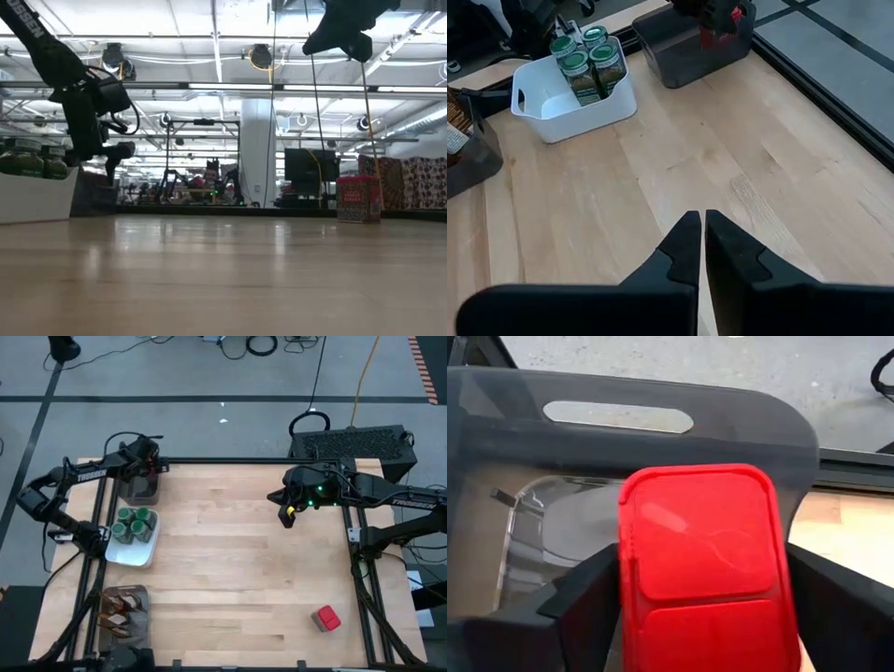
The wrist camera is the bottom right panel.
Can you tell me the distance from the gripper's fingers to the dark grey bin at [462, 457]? Close to 13.3 cm.
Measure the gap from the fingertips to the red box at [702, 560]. Close to 2.8 cm.
